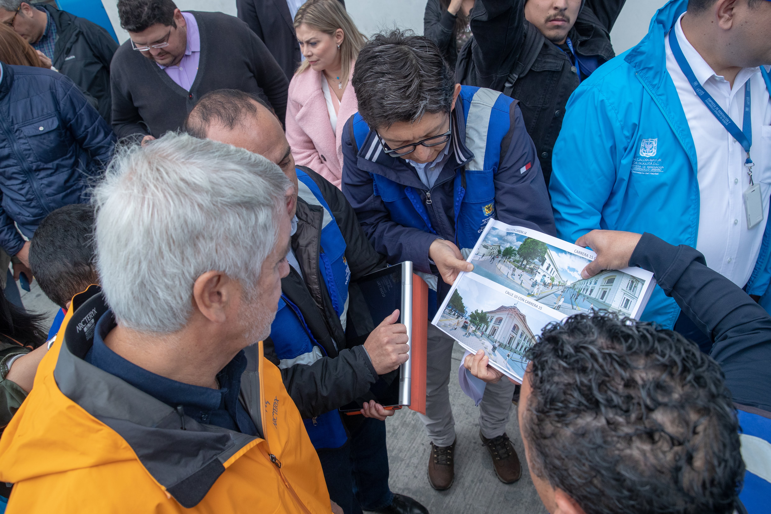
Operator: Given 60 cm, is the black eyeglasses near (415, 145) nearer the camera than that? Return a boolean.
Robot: false
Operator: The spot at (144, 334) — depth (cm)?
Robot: Roughly 78.1 cm from the viewpoint.
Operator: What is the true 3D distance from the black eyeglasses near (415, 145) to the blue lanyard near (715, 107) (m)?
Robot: They're about 0.639 m apart.
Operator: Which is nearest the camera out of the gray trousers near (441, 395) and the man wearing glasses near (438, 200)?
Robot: I'd say the man wearing glasses.
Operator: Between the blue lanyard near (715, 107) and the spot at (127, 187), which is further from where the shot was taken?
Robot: My answer is the blue lanyard near (715, 107).
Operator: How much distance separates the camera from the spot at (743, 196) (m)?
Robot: The spot at (743, 196) sits about 1.144 m away.
